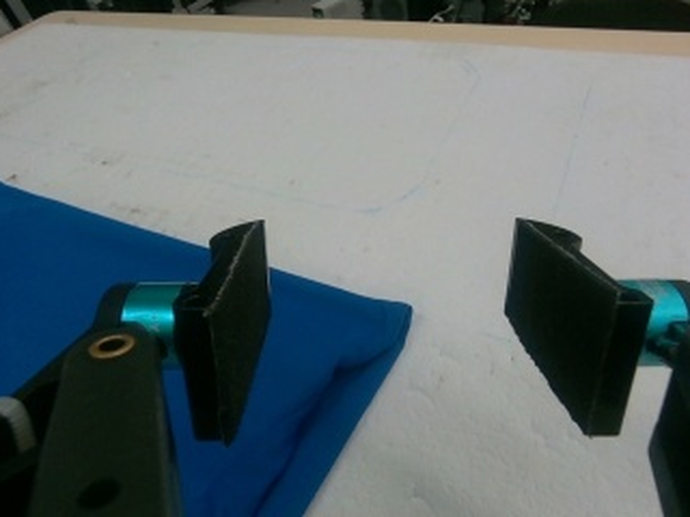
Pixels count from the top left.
The camera's distance to pixel 91,457 comes out to 51 mm.
The photo places pixel 533,487 at a depth of 155 mm.
Of pixel 182,33 and pixel 658,266, the camera is farther from pixel 182,33.
Along the camera's viewing axis, pixel 583,100 is 295 mm out.
The range from the camera to pixel 630,300 is 73 mm.
Pixel 663,373 has a depth from the camera of 172 mm.
